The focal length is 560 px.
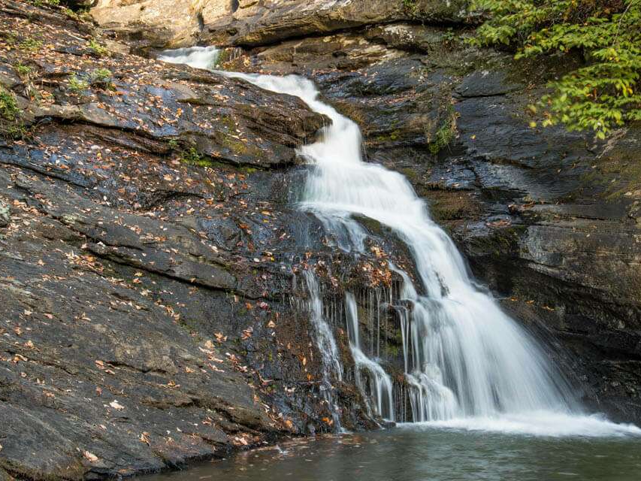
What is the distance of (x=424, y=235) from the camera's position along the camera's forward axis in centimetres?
956

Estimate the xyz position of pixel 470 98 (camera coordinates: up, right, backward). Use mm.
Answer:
(3028, 3195, -11812)

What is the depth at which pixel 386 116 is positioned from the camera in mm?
12347

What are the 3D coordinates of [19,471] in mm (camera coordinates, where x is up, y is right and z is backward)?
(-1665, -2171, -3993)

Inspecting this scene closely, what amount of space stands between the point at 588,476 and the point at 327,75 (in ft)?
37.3

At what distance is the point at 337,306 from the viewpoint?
7735 millimetres

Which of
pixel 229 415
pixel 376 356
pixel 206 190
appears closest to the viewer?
pixel 229 415

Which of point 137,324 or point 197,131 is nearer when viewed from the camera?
point 137,324

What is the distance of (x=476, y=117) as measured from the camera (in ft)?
37.1

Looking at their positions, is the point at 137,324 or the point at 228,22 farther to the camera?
the point at 228,22

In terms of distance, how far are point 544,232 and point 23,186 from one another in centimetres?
776

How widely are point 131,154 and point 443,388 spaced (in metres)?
6.28

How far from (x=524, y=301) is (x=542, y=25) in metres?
6.55

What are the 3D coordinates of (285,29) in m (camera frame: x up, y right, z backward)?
(5.90, -0.99, -15.54)

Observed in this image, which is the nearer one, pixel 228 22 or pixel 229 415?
pixel 229 415

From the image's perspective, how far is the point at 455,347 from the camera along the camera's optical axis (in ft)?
26.3

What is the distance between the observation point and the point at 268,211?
8.94m

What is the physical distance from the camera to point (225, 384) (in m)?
6.19

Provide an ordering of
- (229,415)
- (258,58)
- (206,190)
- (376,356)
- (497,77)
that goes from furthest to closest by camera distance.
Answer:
(258,58) > (497,77) > (206,190) > (376,356) > (229,415)

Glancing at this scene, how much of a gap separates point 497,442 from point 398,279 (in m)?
2.75

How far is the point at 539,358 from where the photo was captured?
328 inches

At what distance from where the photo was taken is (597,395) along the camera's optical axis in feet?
26.6

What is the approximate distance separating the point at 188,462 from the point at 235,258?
3.33m
